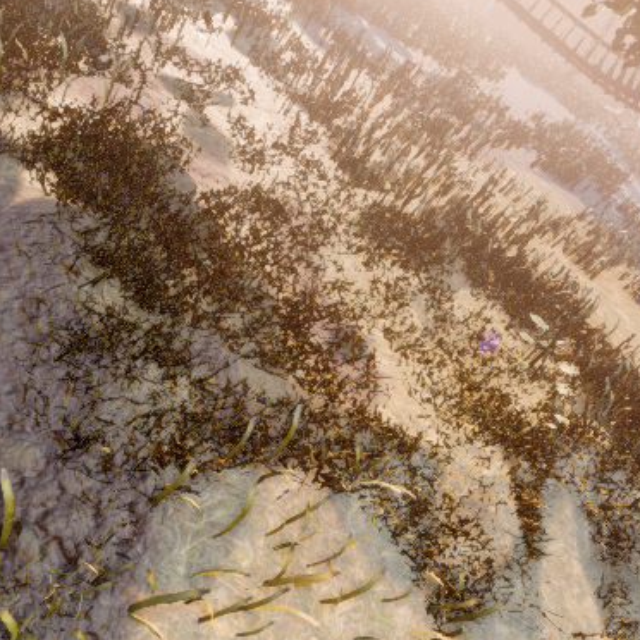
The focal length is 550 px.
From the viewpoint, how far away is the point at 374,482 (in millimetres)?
8339

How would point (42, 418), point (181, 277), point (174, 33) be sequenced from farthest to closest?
point (174, 33) → point (181, 277) → point (42, 418)

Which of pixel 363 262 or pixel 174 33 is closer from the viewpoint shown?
pixel 363 262

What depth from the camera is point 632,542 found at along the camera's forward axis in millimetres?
11440

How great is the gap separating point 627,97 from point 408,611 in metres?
33.2

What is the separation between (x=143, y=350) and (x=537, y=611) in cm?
791

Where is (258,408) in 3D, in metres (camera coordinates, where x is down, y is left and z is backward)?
(1.39, 0.97, -8.67)

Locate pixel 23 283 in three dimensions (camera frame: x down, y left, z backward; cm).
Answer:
(-54, 429, -779)

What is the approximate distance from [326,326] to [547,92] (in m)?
45.1

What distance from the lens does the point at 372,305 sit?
12.9m

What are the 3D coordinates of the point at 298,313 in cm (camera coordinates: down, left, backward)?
(-12, 44, -1094)

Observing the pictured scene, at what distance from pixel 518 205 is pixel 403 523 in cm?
1775

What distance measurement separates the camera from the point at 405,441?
31.6 ft

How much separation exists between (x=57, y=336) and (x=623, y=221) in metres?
31.5

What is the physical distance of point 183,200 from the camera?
37.0 feet

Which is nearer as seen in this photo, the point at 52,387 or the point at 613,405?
the point at 52,387

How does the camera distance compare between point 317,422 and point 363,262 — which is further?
point 363,262

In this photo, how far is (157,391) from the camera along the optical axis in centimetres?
777

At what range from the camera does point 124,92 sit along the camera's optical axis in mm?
12830

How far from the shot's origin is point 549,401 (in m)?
13.6

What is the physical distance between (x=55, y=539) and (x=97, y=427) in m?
1.48

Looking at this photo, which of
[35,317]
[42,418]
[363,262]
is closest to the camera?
[42,418]

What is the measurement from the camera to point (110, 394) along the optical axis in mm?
7317
